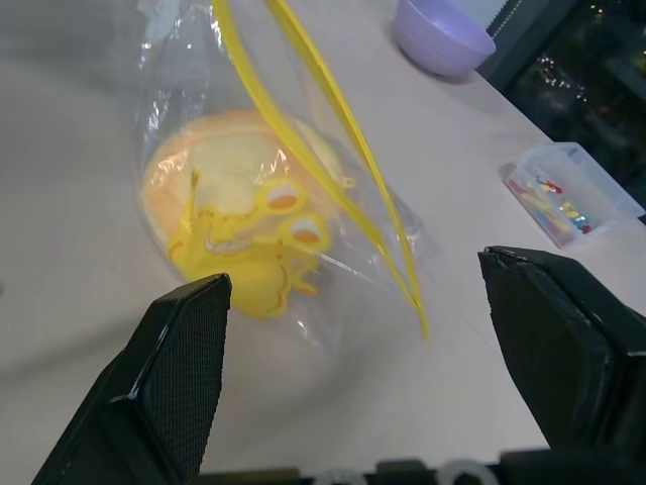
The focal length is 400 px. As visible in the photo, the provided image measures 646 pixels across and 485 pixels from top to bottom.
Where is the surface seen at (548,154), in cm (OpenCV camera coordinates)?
(23.7, -9.3, 41.0)

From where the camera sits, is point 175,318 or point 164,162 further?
point 164,162

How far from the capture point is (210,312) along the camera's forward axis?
9.1 cm

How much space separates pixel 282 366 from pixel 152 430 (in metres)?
0.125

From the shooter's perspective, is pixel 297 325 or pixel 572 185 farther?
pixel 572 185

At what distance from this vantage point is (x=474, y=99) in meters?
0.488

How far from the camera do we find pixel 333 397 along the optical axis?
0.184 m

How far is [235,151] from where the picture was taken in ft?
0.547

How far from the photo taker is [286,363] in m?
0.185

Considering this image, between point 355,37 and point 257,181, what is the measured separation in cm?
35.1

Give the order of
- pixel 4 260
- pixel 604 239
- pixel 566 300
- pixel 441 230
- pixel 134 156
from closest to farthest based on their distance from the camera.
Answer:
pixel 566 300, pixel 4 260, pixel 134 156, pixel 441 230, pixel 604 239

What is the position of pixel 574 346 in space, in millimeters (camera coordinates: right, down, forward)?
(40, 17, 63)

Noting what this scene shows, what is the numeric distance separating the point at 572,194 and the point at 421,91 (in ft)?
0.650

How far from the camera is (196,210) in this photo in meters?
0.161

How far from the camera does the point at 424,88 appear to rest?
44.2 centimetres

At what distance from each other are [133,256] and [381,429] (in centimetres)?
14.1

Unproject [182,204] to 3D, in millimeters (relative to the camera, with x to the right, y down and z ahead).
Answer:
(-58, -16, 164)

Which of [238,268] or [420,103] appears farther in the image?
[420,103]

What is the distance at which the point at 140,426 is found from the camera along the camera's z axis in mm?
60

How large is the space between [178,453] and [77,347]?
111 mm

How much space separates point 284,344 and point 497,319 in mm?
119

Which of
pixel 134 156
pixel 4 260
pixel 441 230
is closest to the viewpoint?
pixel 4 260

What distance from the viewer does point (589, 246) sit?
0.385 metres
